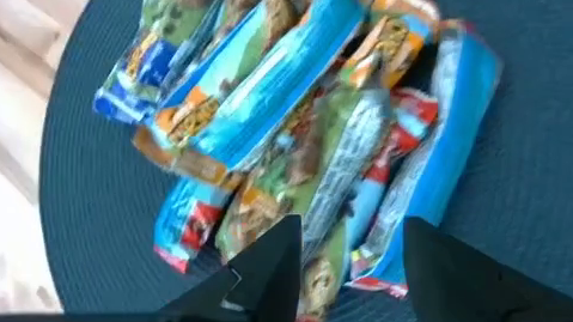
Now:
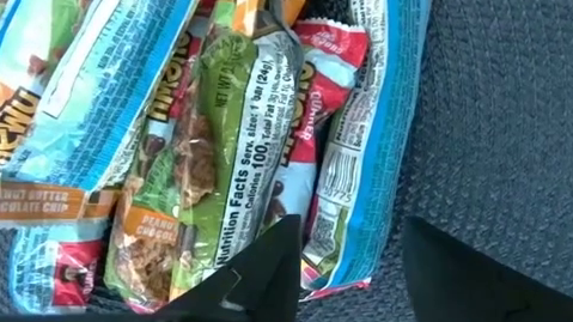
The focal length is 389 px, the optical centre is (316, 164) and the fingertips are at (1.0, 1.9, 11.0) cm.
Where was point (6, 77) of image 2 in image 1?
[205, 88]
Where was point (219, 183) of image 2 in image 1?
[316, 174]
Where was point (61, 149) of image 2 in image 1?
[225, 136]
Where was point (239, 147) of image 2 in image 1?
[335, 155]
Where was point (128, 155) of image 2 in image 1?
[259, 152]
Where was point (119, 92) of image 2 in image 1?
[267, 110]
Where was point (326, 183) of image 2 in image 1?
[388, 202]
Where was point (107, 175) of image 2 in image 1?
[242, 162]
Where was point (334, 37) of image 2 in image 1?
[416, 102]
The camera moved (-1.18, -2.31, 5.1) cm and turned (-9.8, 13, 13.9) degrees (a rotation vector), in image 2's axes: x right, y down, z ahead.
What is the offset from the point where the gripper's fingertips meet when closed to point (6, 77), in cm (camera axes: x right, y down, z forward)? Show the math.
Same point in image 1: (205, 88)
Lens distortion: small
With the camera's turn undone = (205, 88) rotated by (9.8, -13, -13.9) degrees = (67, 50)
Disparity in x = 67 - 6 = 61 px
Pixels from centre = 67 - 316 = -249 px
Depth = (focal length * move right - pixels from centre * move ahead) / disparity = (389 * (-1.18) - (-249) * 5.1) / 61 = (-459.02 - (-1269.9)) / 61 = 810.88 / 61 = 13.3 cm
Right of the camera ~ -10.8 cm
Down from the camera ~ -3.0 cm
Offset = (right, down, depth) - fingertips = (-10.8, -3.0, 13.3) - (1.0, 1.9, 11.0) = (-11.8, -4.9, 2.3) cm
Would closing now pinch that exact spot? no
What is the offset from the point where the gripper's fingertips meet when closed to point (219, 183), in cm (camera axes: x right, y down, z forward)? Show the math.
Same point in image 1: (316, 174)
Lens distortion: small
With the camera's turn undone = (316, 174) rotated by (9.8, -13, -13.9) degrees = (221, 118)
Disparity in y = 118 - 183 = -65 px
Pixels from centre = 118 - 164 = -46 px
Depth = (focal length * move down - pixels from centre * move ahead) / disparity = (389 * (-2.31) - (-46) * 5.1) / (-65) = (-898.59 - (-234.6)) / (-65) = -663.99 / (-65) = 10.2 cm
Right of the camera = (x - centre x) * depth / focal length = (219 - 316) * 10.2 / 389 = -2.5 cm
Down from the camera = (y - centre y) * depth / focal length = (183 - 164) * 10.2 / 389 = 0.5 cm
Offset = (right, down, depth) - fingertips = (-2.5, 0.5, 10.2) - (1.0, 1.9, 11.0) = (-3.5, -1.4, -0.8) cm
Would closing now pinch that exact spot? maybe
